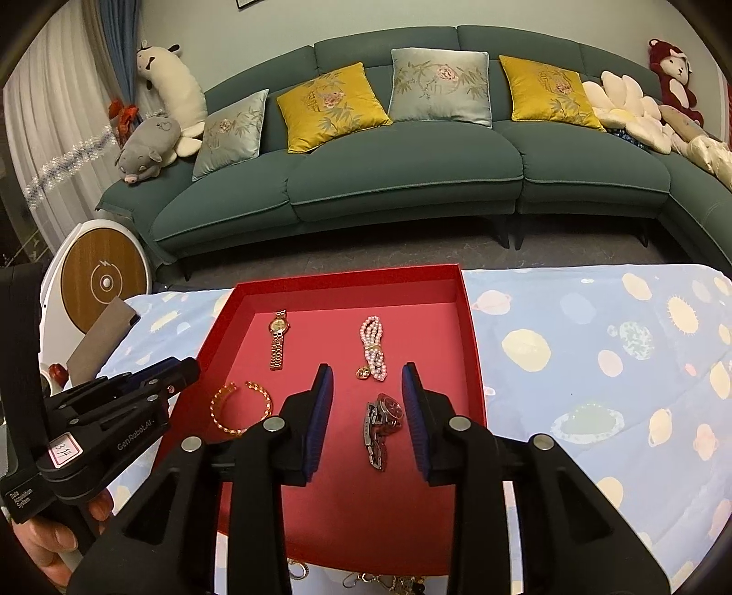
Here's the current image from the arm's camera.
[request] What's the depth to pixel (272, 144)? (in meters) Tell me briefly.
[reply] Pixel (272, 144) has a depth from the camera of 1.098 meters.
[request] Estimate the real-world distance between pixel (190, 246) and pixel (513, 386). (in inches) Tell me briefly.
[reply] The Euclidean distance from pixel (190, 246) to pixel (513, 386) measures 46.4 inches.
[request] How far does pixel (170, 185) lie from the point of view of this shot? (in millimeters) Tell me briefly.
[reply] The distance between the lens and pixel (170, 185) is 1018 millimeters.
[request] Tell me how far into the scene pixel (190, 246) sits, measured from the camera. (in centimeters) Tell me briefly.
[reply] From the lens, pixel (190, 246) is about 97.8 centimeters away.
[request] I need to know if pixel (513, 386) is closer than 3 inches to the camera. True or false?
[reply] False
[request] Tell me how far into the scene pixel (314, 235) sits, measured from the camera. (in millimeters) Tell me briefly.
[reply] From the lens, pixel (314, 235) is about 1222 millimeters away.
